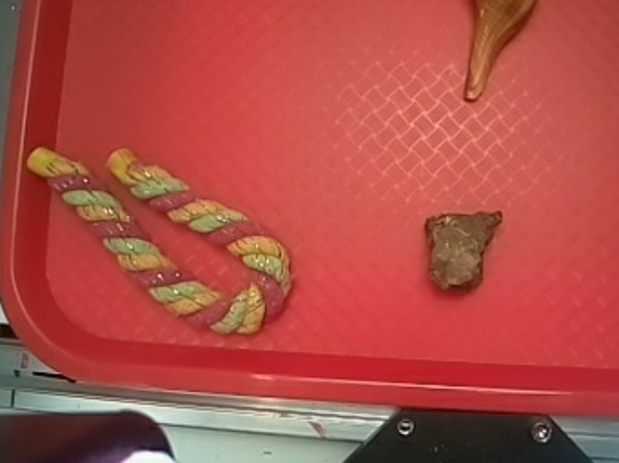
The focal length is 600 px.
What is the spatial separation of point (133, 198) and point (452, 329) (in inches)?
6.43

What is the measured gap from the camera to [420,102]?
0.919 ft

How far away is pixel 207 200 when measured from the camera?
11.34 inches

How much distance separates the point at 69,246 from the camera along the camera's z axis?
29.9cm

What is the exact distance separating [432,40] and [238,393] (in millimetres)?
187

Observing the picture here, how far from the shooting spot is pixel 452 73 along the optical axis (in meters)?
0.279

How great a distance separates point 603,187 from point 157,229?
212 millimetres

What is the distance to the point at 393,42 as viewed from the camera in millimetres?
284

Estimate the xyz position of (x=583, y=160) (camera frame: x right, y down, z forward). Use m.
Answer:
(0.127, -0.033, 0.268)

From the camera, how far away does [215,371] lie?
0.893 ft

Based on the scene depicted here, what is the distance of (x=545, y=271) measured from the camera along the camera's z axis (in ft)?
0.871

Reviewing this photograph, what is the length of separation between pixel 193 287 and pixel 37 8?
156mm

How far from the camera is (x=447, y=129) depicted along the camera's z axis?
277 mm

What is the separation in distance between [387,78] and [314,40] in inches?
1.57

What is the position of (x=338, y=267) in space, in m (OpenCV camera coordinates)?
(0.013, 0.017, 0.278)

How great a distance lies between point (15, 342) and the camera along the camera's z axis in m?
0.311

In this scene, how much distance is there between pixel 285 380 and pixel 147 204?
0.104 meters

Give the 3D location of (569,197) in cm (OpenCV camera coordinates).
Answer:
(12.0, -1.6, 26.7)
